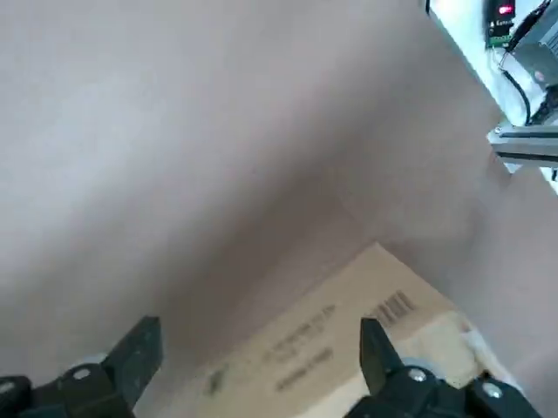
The in-plane displacement between the gripper axis and the box at pixel (297, 369) amounts to 1.0 inches right and 6.5 inches down.
The box at pixel (297, 369) lies ahead of the gripper tips, along the gripper axis, by 8.9 inches.
